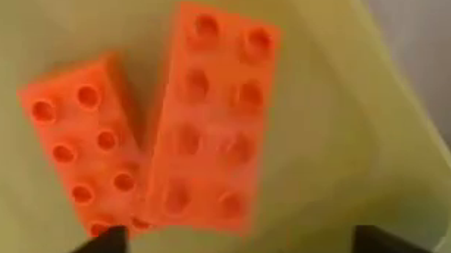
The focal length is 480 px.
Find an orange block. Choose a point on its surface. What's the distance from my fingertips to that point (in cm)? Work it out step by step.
Where the fingertips would meet: pixel (241, 243), depth ≈ 10.9 cm
Orange block: pixel (210, 116), depth ≈ 14.4 cm
Forward = object depth - fingertip depth = 14.4 - 10.9 = 3.5 cm
Right of the fingertips ≈ -0.6 cm
Down from the fingertips ≈ -3.2 cm
Total distance = √(forward² + right² + down²) = √(3.5² + (-0.6)² + (-3.2)²) = 4.8 cm
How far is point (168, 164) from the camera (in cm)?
14.4
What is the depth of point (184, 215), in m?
0.147
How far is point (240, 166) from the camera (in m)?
0.151
